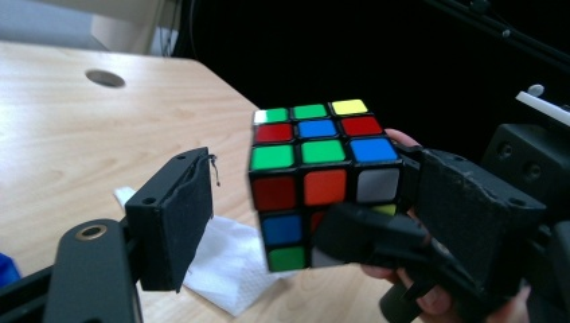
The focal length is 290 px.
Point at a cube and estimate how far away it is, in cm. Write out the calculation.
Position in the image: (323, 182)
Opposite edges: (251, 192), (399, 176)
Size in the image = sqrt((399 - 251)**2 + (192 - 176)**2) = 149 px
Real size ~ 5.5 cm
Depth = focal length * real size / size in the image = 290 * 5.5 / 149 = 10.7 cm
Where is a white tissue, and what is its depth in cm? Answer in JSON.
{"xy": [229, 263], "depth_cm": 25.7}
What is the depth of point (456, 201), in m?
0.080
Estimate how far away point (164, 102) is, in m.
0.439
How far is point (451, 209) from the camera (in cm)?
8.2
